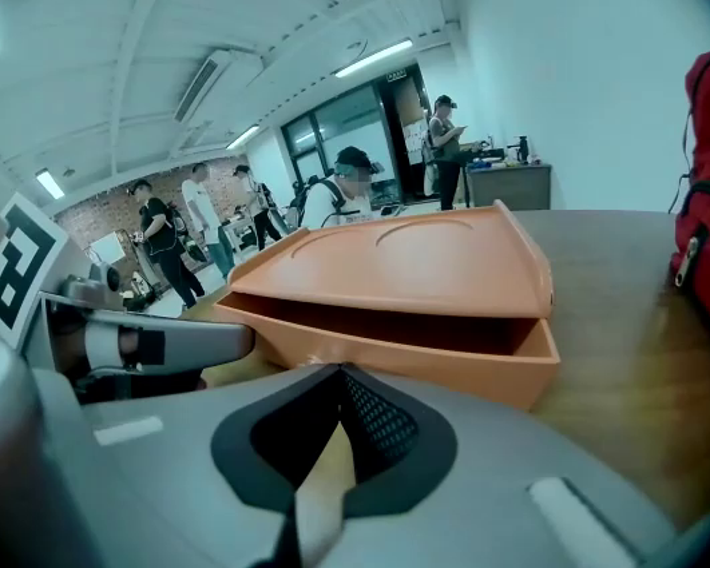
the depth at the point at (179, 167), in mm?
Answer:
3149
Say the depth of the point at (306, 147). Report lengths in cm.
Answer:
391.3
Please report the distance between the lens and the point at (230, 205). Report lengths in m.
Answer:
4.317
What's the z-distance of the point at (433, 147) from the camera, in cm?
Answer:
188.2
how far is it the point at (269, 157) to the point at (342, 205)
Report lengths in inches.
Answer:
174.5
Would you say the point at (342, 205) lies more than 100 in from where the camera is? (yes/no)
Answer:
No.
